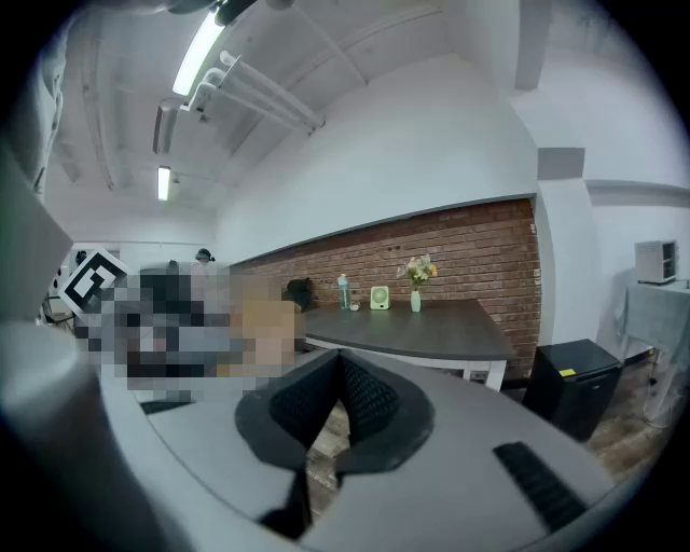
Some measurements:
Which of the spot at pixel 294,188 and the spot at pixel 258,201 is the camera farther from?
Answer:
Looks like the spot at pixel 258,201.
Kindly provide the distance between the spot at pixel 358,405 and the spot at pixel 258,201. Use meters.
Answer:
Around 2.90 m, point to point.
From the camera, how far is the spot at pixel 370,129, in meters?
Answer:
1.22 m, roughly.
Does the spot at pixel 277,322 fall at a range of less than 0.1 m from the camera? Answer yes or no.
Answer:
no
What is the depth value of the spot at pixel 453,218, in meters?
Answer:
Approximately 1.04 m.
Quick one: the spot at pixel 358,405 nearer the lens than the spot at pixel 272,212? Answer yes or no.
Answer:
yes
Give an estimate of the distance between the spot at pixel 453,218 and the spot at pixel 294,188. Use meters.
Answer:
About 1.71 m.
